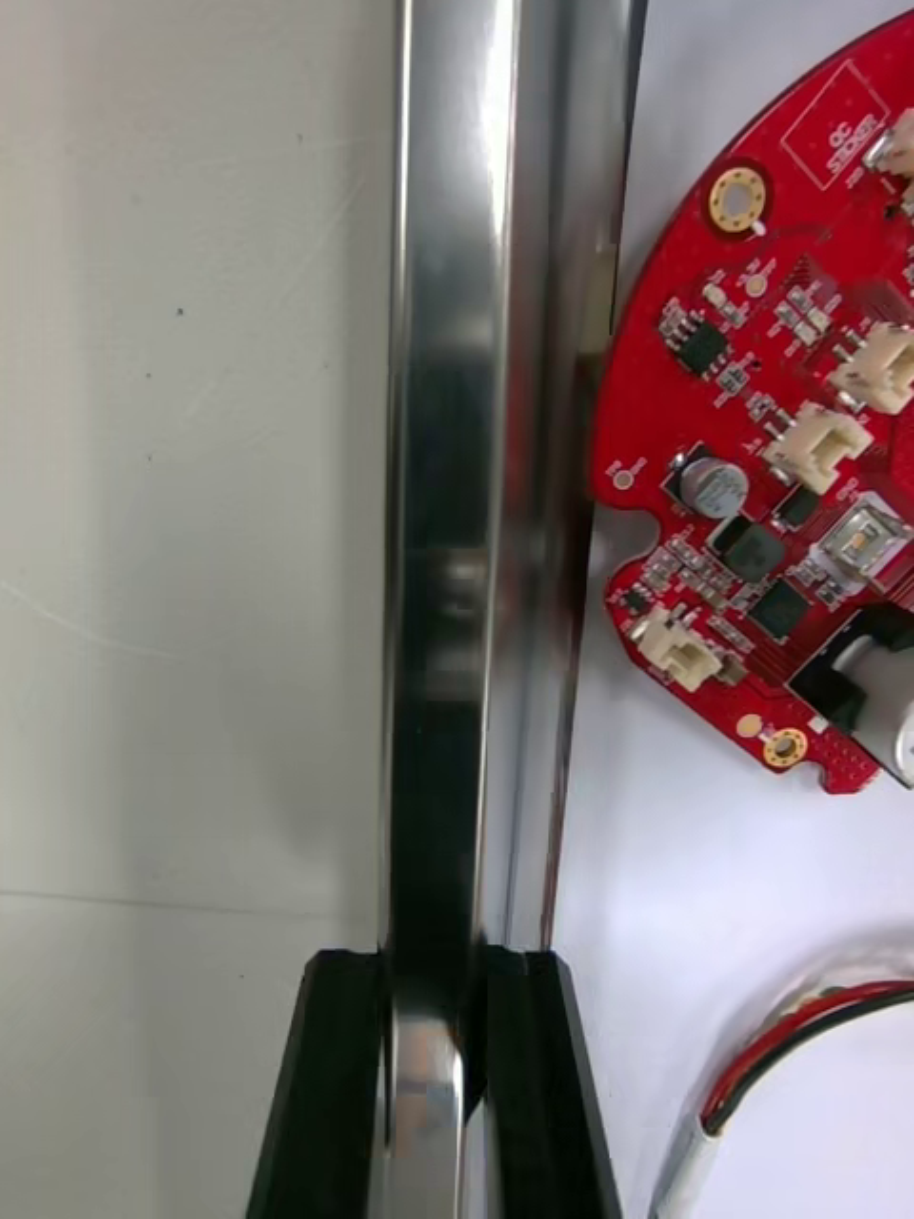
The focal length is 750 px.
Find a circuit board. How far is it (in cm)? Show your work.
Location: (762, 383)
Edge pixels: (753, 122), (753, 755)
Size in the image = 755 - 122 = 633 px
True size ≈ 7.5 cm
Depth = focal length × true size / size in the image = 750 × 7.5 / 633 = 8.9 cm
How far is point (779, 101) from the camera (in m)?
0.075
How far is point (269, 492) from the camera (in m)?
0.104
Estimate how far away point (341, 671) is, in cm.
11.1
